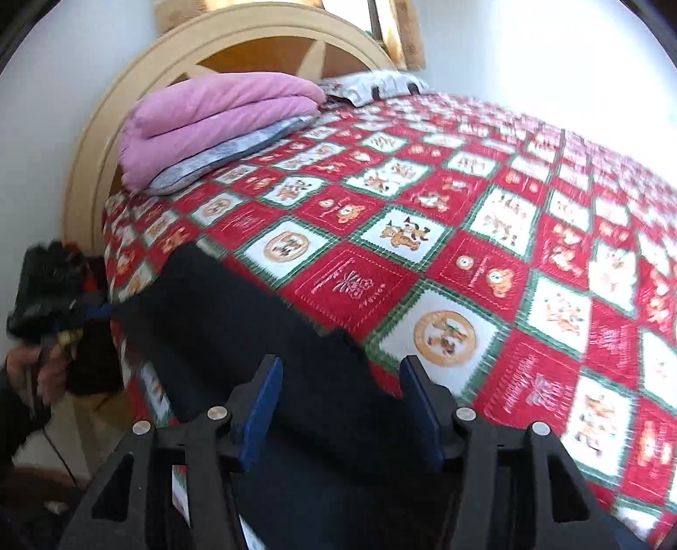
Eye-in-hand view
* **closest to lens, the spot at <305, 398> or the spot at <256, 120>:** The spot at <305, 398>.
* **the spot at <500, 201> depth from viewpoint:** 13 inches.
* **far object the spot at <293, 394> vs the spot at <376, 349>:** The spot at <376, 349>.
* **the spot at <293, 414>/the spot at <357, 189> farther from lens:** The spot at <357, 189>.
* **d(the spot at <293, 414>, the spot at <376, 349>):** 3 inches.
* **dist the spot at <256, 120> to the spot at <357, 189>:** 15 inches.
